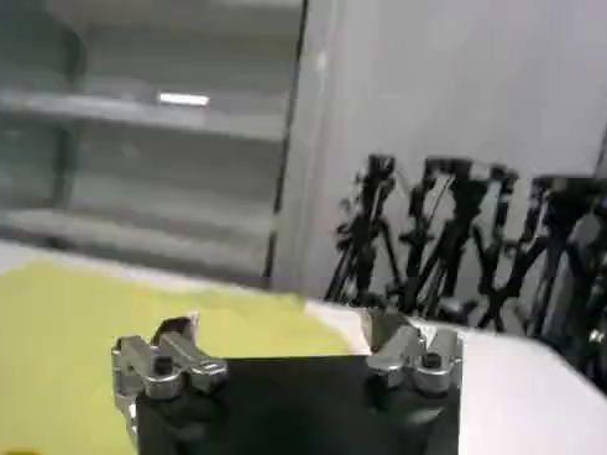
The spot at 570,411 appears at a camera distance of 0.365 m.
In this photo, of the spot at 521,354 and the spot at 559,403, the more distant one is the spot at 521,354.
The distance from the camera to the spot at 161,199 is 1.150 m.
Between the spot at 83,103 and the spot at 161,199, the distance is 0.344 m.
